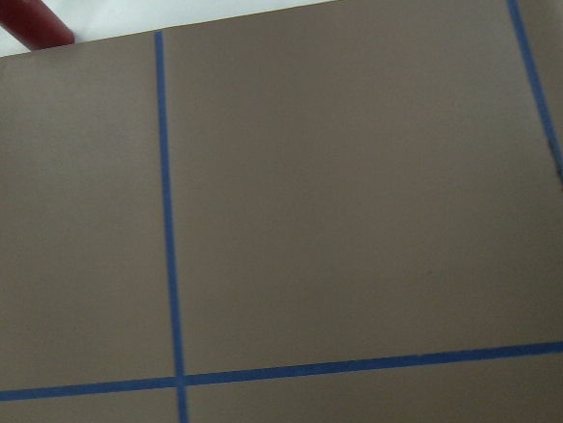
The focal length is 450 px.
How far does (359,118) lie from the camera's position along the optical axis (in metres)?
0.478

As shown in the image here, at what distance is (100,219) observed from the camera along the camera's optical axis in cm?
49.3

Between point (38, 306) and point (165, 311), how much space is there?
0.143m

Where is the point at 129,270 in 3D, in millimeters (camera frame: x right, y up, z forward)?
(-162, -62, 476)

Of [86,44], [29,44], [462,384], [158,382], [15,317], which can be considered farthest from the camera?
[29,44]

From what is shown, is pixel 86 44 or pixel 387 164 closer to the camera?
pixel 387 164

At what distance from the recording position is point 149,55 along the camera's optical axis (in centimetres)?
52.9

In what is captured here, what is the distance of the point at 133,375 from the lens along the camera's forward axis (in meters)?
0.452

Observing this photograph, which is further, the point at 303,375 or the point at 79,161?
the point at 79,161

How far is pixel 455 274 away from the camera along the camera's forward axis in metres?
0.431

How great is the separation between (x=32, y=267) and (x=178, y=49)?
29.7 cm

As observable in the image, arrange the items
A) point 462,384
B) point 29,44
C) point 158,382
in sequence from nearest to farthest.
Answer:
point 462,384 → point 158,382 → point 29,44

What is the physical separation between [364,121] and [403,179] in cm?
7.5

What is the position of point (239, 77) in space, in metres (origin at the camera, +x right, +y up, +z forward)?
(-0.048, 0.152, 0.507)

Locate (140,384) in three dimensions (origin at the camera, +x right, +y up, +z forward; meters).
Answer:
(-0.142, -0.174, 0.449)

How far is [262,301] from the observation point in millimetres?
451

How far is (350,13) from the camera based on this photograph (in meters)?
0.505

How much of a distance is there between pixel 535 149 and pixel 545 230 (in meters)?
0.081

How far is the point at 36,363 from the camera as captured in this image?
46.8cm

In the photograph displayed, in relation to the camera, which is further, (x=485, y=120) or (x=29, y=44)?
(x=29, y=44)

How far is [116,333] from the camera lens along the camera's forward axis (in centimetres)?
46.3

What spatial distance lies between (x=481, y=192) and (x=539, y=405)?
0.199 m

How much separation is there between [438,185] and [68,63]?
45.4 cm
